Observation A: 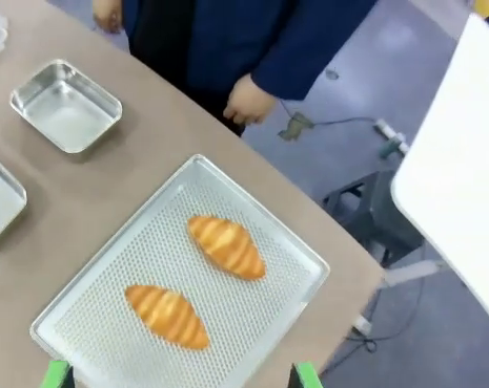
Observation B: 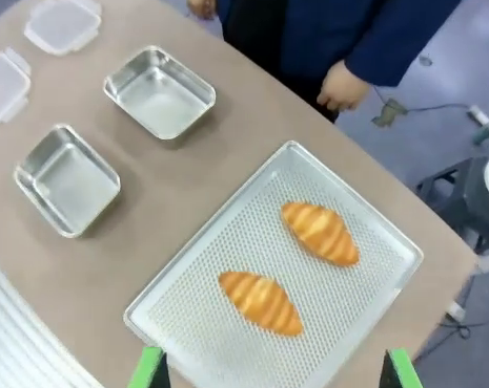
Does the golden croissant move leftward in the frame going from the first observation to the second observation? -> no
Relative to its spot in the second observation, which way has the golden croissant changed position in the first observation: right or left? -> left
